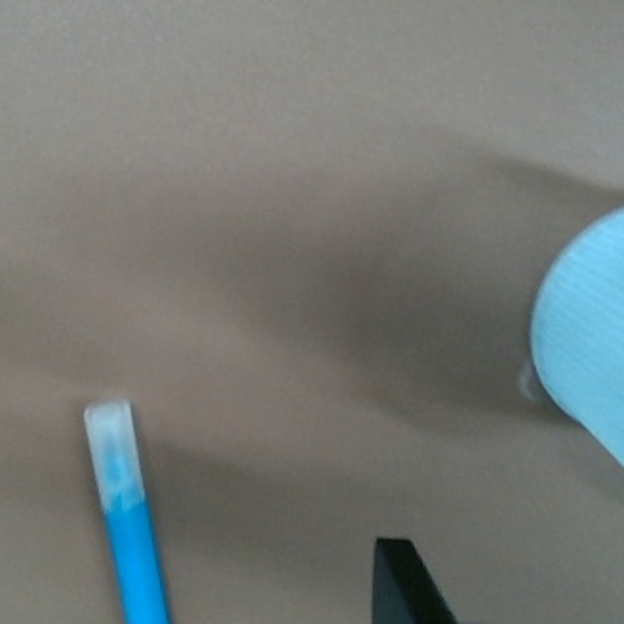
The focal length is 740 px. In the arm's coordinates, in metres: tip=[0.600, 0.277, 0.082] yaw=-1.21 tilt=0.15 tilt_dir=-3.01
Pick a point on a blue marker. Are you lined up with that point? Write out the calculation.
Blue marker: at (109, 419)
Going straight down, the gripper lands at: (186, 408)
Error right in the picture: about -0.024 m
Error up in the picture: about -0.003 m
Picture right, in the arm's axes = (cos(yaw), sin(yaw)) = (cos(-1.21), sin(-1.21)) = (0.353, -0.936)
Picture up, in the arm's axes = (-sin(yaw), cos(yaw)) = (0.936, 0.353)
Move = error right * picture right + error up * picture up = -0.024 * (0.353, -0.936) + (-0.003) * (0.936, 0.353) = (-0.011, 0.021) m
New position = tip + move = (0.600, 0.277) + (-0.011, 0.021) = (0.589, 0.298) m
Distance to move = sqrt((-0.011)^2 + 0.021^2) = 0.024 m
Lined up (within 0.02 m)? 0.024 >= 0.02, so no
